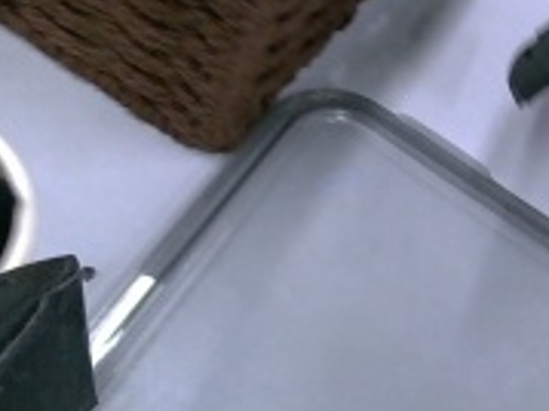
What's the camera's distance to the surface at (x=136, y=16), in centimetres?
19.0 cm from the camera.
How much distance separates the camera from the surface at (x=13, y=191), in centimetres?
It's about 12.4 cm away.
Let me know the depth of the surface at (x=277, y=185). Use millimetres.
Roughly 226 mm from the viewpoint.
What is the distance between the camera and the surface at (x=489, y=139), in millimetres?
About 258 mm from the camera.
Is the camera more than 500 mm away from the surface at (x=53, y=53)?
no
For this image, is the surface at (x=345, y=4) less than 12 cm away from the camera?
no
